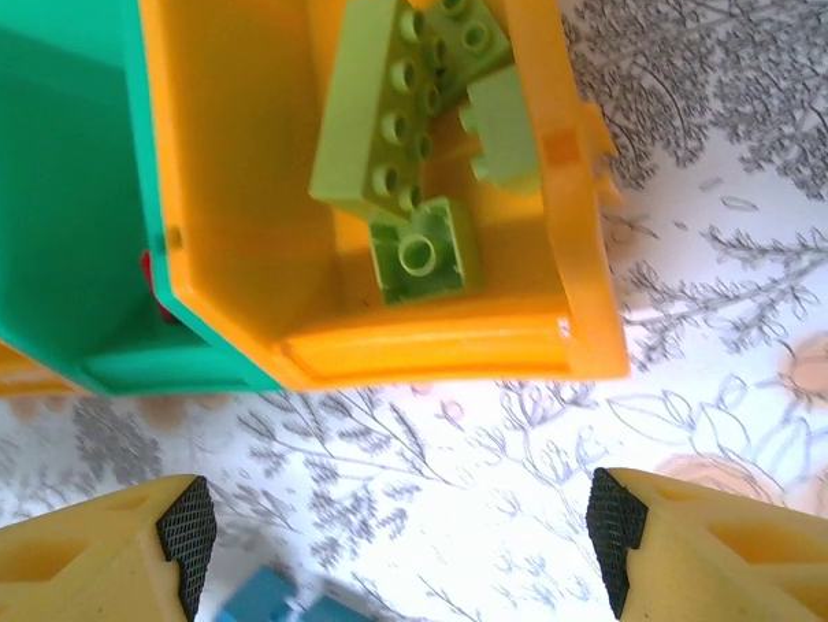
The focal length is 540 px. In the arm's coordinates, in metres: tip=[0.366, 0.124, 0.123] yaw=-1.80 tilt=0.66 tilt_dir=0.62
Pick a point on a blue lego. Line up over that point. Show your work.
Blue lego: at (260, 598)
Going straight down, the gripper lands at: (553, 386)
Offset right in the picture ≈ -0.129 m
Offset up in the picture ≈ -0.104 m
Picture right, in the arm's axes = (cos(yaw), sin(yaw)) = (cos(-1.80), sin(-1.80)) = (-0.227, -0.974)
Picture up, in the arm's axes = (-sin(yaw), cos(yaw)) = (0.974, -0.227)
Move = offset right × picture right + offset up × picture up = -0.129 × (-0.227, -0.974) + (-0.104) × (0.974, -0.227) = (-0.072, 0.149) m
New position = tip + move = (0.366, 0.124) + (-0.072, 0.149) = (0.294, 0.273) m
Length of the move = √((-0.072)² + 0.149²) = 0.165 m
Already lined up (within 0.02 m)? 0.165 ≥ 0.02, so no
